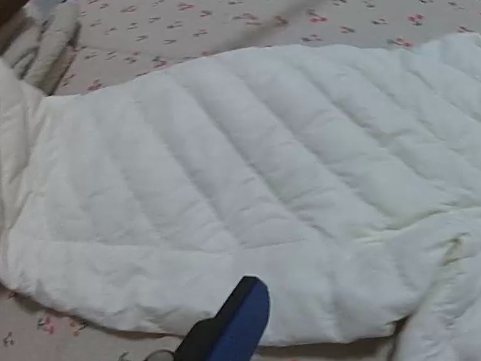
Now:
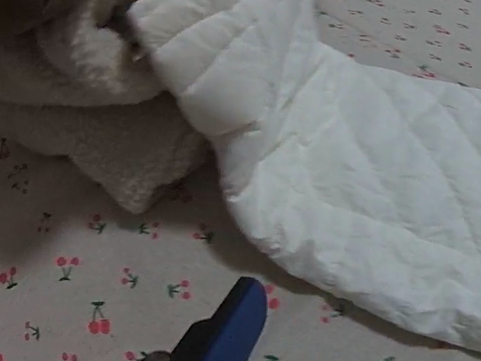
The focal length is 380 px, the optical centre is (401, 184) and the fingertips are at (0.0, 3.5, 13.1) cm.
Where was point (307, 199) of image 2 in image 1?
[44, 242]
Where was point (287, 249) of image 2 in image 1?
[32, 290]
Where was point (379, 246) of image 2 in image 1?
[83, 264]
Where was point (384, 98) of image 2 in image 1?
[90, 123]
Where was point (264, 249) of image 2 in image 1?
[26, 294]
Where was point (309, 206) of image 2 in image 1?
[43, 248]
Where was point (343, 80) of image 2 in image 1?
[65, 122]
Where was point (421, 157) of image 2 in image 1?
[105, 171]
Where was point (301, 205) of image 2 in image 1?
[39, 250]
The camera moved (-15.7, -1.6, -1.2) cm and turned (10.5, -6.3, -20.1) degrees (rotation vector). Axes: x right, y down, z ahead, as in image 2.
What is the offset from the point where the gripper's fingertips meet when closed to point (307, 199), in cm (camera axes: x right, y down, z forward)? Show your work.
Same point in image 1: (44, 242)
Lens distortion: too large to triangulate
Depth ≈ 17.4 cm
Right of the camera = (x - centre x) * depth / focal length = (307 - 401) * 17.4 / 380 = -4.3 cm
Down from the camera = (y - centre y) * depth / focal length = (199 - 184) * 17.4 / 380 = 0.7 cm
From the fingertips = (right, down, depth) - fingertips = (-4.3, 0.7, 17.4) - (0.0, 3.5, 13.1) = (-4.3, -2.8, 4.3) cm
Between the fingers? no
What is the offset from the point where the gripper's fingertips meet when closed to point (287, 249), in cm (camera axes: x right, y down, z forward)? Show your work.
Same point in image 1: (32, 290)
Lens distortion: too large to triangulate
Depth ≈ 15.6 cm
Right of the camera ≈ -4.9 cm
Down from the camera ≈ 2.8 cm
From the fingertips = (right, down, depth) - fingertips = (-4.9, 2.8, 15.6) - (0.0, 3.5, 13.1) = (-4.9, -0.7, 2.5) cm
Between the fingers? no
